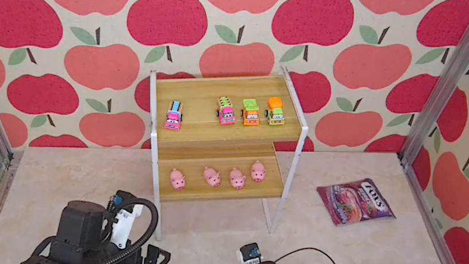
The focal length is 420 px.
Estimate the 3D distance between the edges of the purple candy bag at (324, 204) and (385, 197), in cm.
16.4
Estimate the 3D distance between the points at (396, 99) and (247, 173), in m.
0.502
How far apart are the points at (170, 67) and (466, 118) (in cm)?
73.1
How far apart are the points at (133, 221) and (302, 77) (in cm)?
64.4
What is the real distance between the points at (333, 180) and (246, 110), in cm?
48.9
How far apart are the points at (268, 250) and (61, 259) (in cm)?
57.3
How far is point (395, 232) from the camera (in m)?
1.069
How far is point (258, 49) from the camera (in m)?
1.030
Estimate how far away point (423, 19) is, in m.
0.966
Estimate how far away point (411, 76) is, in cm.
107.5
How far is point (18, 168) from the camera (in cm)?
121.4
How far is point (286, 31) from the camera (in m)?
1.000
